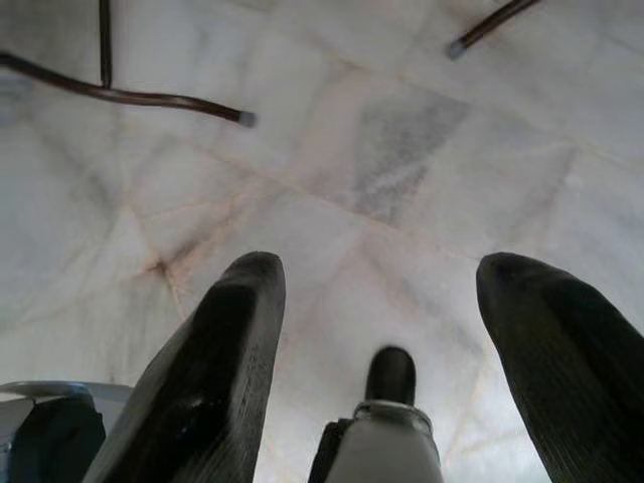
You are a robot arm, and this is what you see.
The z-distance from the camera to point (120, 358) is 69.4 centimetres.
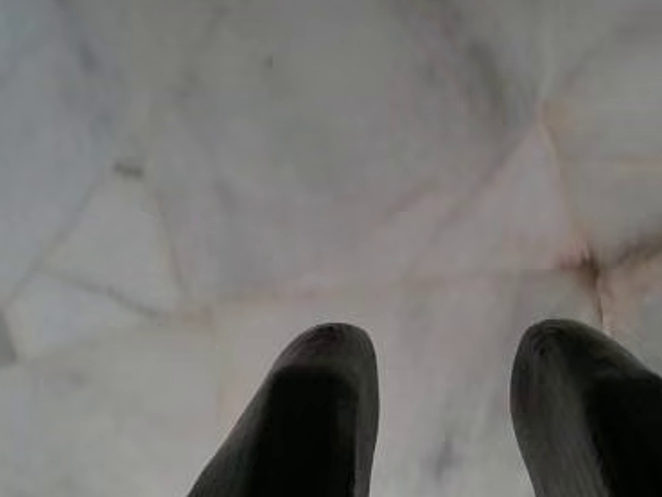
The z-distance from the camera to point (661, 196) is 62.8 centimetres.
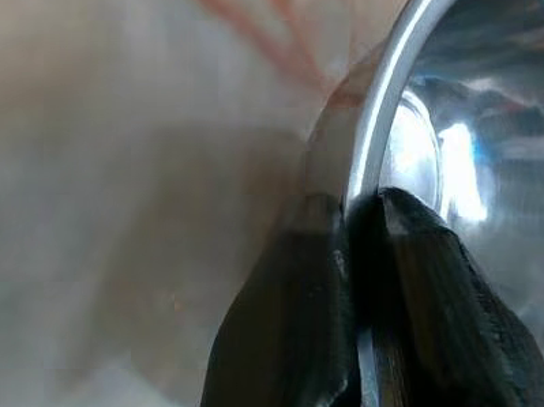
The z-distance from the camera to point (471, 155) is 17.2 centimetres.
